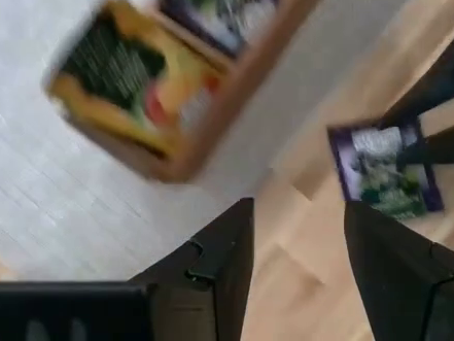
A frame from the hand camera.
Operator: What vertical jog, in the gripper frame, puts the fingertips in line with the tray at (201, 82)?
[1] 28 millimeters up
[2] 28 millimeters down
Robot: 1
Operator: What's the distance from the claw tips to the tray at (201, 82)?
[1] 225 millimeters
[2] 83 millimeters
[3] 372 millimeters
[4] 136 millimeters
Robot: 4
